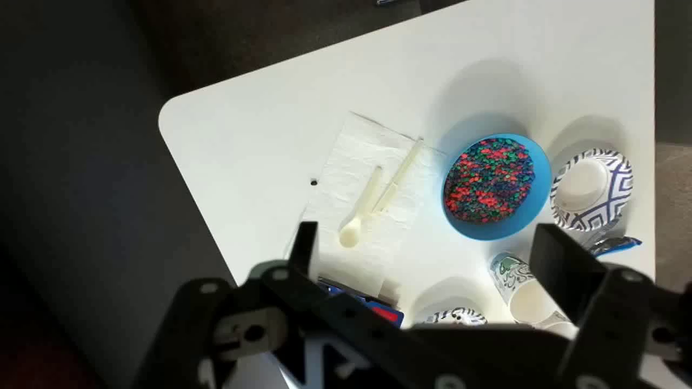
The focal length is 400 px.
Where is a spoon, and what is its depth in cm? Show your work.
Position in the image: (349, 233)
Opposite edges: (345, 247), (376, 166)
Size in the image = √((376 - 345)² + (247 - 166)²) = 87 px
Physical size ≈ 14.9 cm
Distance = focal length · physical size / size in the image = 400 · 14.9 / 87 = 68.5 cm
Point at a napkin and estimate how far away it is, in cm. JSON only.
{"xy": [371, 146], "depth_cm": 62.1}
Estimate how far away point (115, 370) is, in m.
1.001
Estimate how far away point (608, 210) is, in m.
0.688
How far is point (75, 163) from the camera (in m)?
0.798
